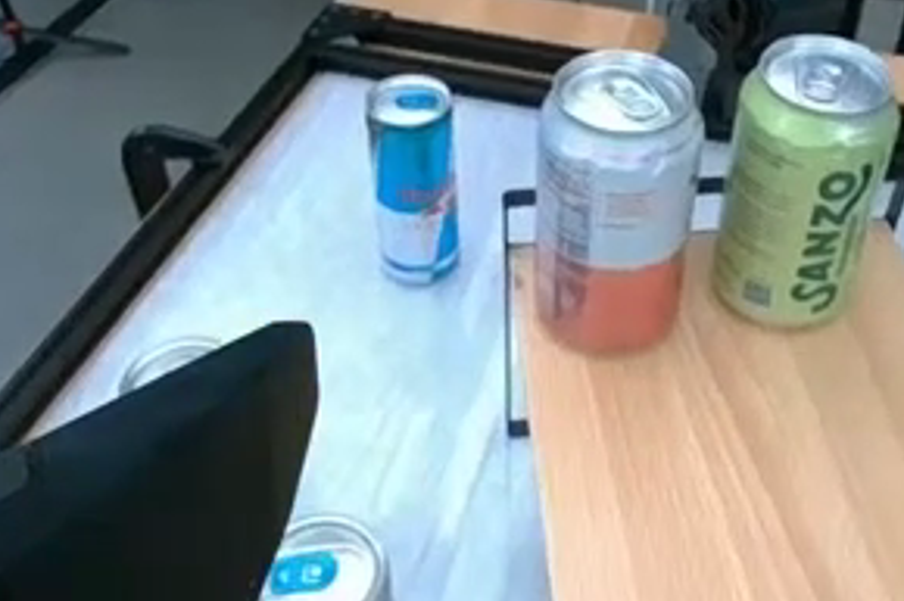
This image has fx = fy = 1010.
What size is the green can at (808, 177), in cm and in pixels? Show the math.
Real size ≈ 12.8 cm
Edges: (785, 324), (831, 35)
Apparent size = √((831 − 785)² + (324 − 35)²) = 293 px
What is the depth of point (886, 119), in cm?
39.9
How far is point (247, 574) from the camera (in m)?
0.091
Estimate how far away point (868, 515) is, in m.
0.392
